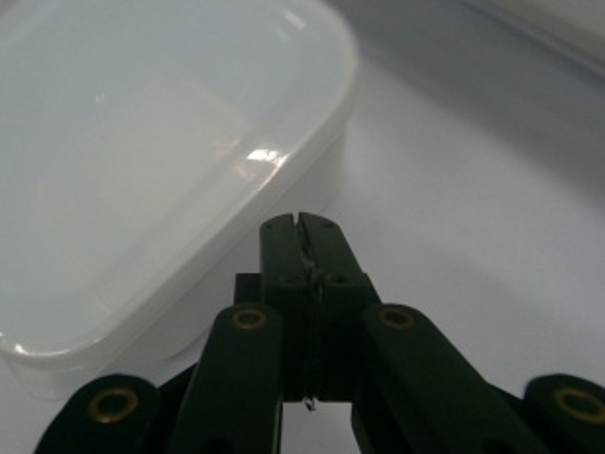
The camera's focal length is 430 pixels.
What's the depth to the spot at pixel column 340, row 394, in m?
I'd estimate 0.082 m.
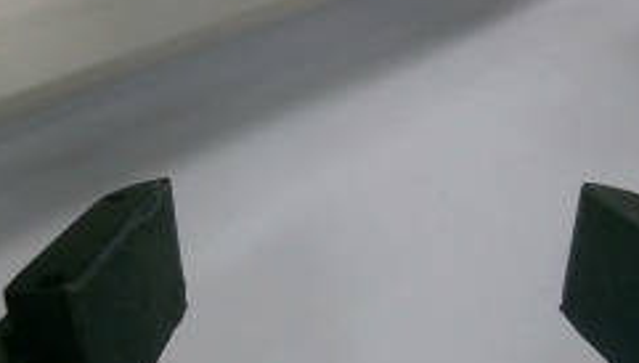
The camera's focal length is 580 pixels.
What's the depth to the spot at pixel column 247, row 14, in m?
I'd estimate 0.250 m.
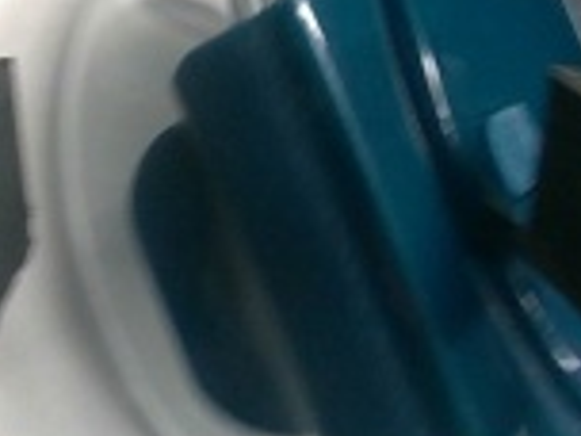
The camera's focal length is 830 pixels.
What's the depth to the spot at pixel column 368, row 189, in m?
I'd estimate 0.094 m.
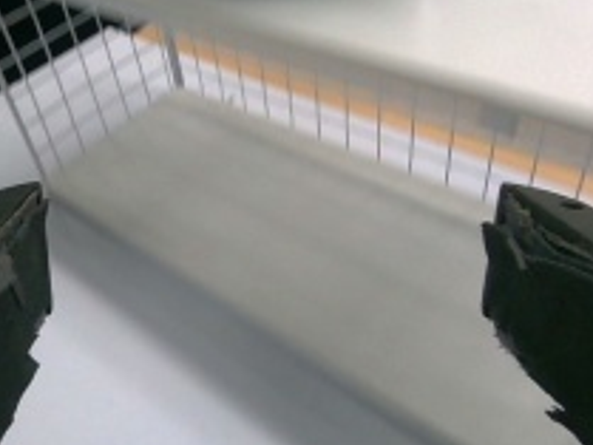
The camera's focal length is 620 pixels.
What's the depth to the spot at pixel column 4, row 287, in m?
I'd estimate 0.073 m.
